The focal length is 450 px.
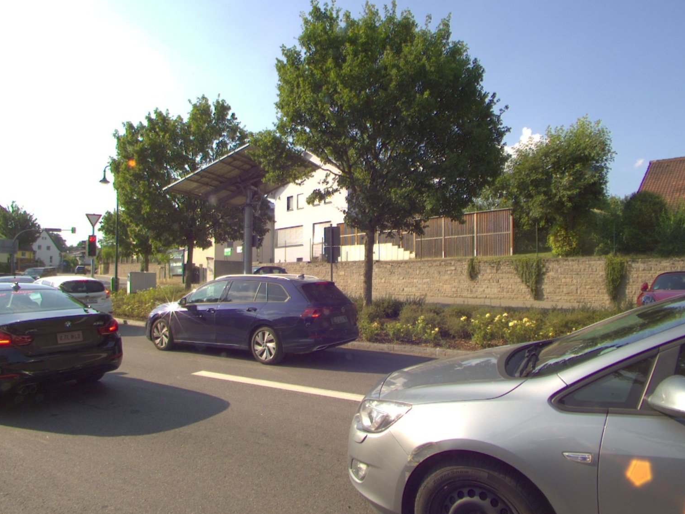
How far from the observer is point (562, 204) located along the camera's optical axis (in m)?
21.6

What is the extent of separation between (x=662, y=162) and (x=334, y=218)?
2745 centimetres

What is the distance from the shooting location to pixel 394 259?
3084 centimetres

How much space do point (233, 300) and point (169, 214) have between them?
448 inches

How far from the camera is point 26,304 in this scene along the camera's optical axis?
239 inches

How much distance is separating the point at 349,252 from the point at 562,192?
16.9 metres

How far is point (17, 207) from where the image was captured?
51449 mm

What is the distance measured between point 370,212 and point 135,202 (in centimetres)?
1049

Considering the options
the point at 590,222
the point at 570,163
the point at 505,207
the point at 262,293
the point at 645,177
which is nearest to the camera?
the point at 262,293

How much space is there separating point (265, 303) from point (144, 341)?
4083mm

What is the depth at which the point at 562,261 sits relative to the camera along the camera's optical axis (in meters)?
20.9

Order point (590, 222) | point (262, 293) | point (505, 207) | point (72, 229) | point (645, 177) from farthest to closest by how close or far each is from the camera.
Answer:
point (72, 229) → point (645, 177) → point (505, 207) → point (590, 222) → point (262, 293)

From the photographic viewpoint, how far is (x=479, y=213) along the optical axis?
86.0 feet

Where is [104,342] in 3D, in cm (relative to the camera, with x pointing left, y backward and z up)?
(296, -532, -102)

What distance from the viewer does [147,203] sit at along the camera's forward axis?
16.0 metres

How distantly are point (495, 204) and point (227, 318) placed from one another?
2212cm

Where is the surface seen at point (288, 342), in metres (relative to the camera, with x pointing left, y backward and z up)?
(0.87, -7.13, -1.32)

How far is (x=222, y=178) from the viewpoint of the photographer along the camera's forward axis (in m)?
14.4

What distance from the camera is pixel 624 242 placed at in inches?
825

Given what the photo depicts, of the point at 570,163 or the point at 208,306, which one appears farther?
the point at 570,163

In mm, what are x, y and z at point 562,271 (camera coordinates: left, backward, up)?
(-9891, -20870, -648)

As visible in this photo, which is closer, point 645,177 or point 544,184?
point 544,184

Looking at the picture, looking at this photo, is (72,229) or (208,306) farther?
(72,229)
